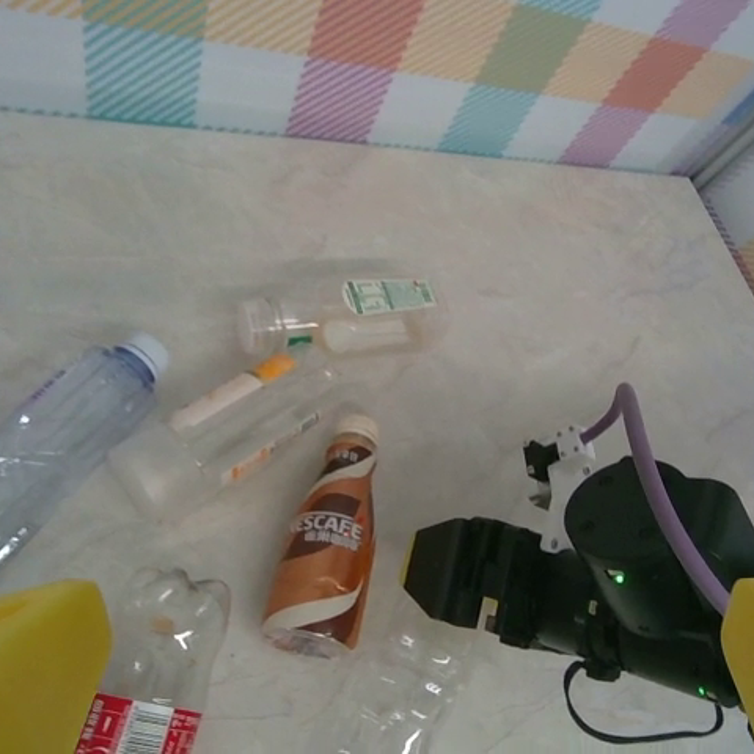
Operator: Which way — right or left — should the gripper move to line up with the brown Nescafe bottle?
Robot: Left.
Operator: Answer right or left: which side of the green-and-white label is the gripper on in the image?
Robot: Right.
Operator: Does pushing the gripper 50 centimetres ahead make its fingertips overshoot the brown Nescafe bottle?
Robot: Yes.
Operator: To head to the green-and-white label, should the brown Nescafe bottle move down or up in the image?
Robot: Up.
